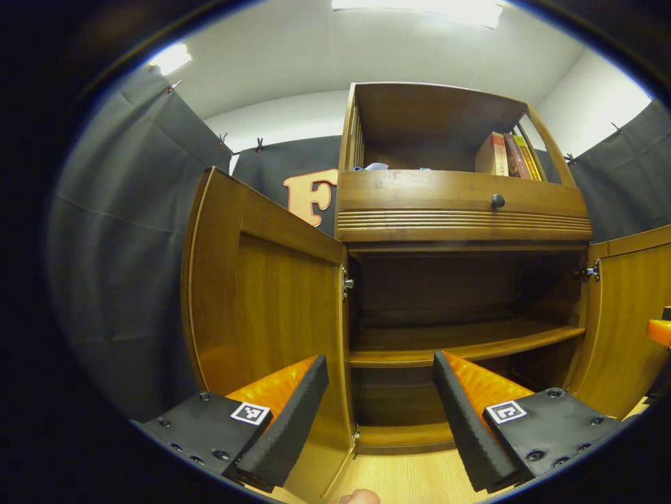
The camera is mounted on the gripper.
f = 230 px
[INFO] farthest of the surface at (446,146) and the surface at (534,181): the surface at (446,146)
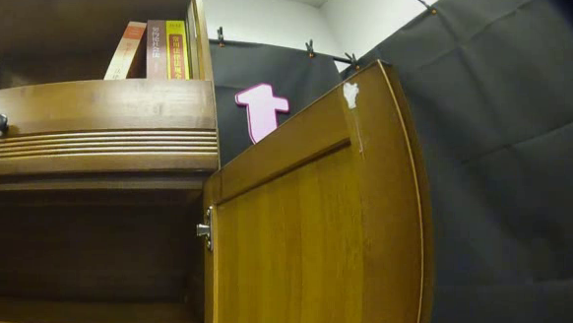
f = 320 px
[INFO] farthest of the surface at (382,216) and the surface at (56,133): the surface at (56,133)
